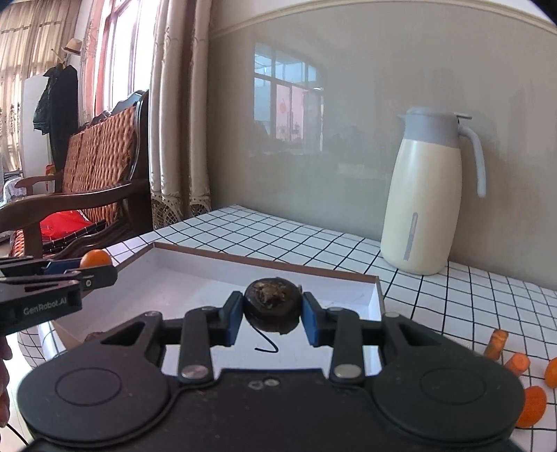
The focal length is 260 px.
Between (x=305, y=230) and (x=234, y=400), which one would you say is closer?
(x=234, y=400)

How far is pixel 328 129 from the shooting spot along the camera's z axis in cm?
52.9

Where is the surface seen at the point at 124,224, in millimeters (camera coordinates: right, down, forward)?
(-521, -44, 808)

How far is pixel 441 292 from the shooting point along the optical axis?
336mm

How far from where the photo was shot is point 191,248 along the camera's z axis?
14.28 inches

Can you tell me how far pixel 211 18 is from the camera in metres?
0.567

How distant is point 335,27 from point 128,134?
0.749 m

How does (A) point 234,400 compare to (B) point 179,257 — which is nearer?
(A) point 234,400

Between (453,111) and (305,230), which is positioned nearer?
(453,111)

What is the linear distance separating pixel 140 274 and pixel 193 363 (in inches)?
13.19

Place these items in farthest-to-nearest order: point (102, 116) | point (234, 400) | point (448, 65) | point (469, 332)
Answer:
point (102, 116) > point (448, 65) > point (469, 332) > point (234, 400)

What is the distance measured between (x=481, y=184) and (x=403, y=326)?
37.6 cm

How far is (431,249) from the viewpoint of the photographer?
0.362 metres

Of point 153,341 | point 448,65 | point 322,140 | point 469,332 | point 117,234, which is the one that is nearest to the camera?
point 153,341

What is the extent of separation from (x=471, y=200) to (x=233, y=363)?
0.486m

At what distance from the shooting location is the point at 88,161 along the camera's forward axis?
1.109m

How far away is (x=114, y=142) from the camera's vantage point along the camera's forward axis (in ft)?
2.795

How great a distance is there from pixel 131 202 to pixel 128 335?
2.719 ft

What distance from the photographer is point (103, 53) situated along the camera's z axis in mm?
1300

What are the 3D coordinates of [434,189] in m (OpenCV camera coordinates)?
(0.246, -0.072, 0.335)

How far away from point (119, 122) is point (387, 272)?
3.449 ft

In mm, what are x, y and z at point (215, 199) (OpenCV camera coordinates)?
(-179, -117, 800)

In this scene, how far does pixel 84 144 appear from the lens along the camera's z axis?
120.7 centimetres
